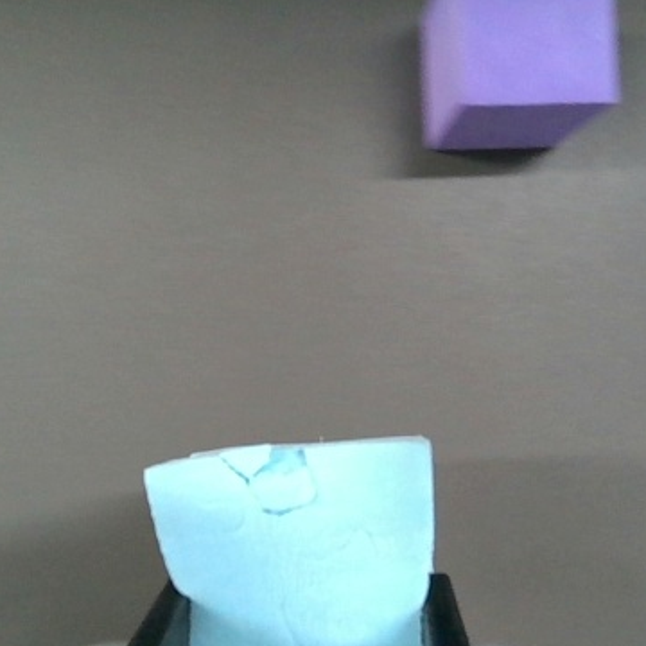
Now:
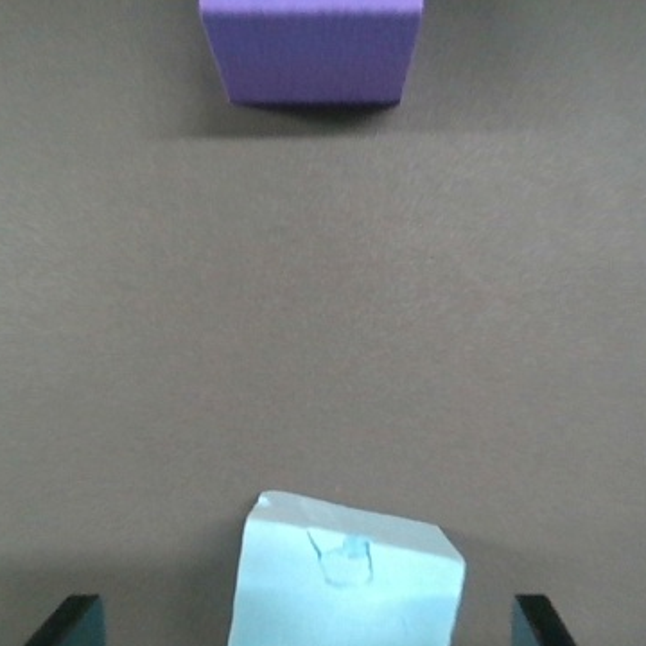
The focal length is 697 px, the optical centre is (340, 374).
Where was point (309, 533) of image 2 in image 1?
moved
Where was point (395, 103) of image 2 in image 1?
[556, 146]
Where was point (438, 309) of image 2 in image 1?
[591, 304]
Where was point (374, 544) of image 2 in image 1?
moved
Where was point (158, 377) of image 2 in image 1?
[388, 363]
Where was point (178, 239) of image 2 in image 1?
[398, 257]
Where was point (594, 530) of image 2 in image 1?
out of view
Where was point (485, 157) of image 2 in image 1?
[623, 187]
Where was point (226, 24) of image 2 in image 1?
[471, 109]
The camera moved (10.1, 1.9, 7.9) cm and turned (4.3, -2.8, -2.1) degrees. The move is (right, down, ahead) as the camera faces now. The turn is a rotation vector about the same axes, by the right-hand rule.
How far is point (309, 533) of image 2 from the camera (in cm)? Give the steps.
Match in image 1: it moved, so can't triangulate
Estimated depth ≈ 18.1 cm
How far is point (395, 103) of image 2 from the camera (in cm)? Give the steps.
Match in image 1: (556, 146)
Lens distortion: small
Without the rotation = (556, 146) rotated by (-4.3, 2.8, 2.1) degrees = (596, 208)
Disparity in x = 596 - 395 = 201 px
Pixels from centre = 596 - 340 = 256 px
Depth = (focal length · move right - pixels from centre · move ahead) / disparity = (697 · 10.1 - 256 · 7.9) / 201 = (7039.7 - 2022.4) / 201 = 5017.3 / 201 = 25.0 cm
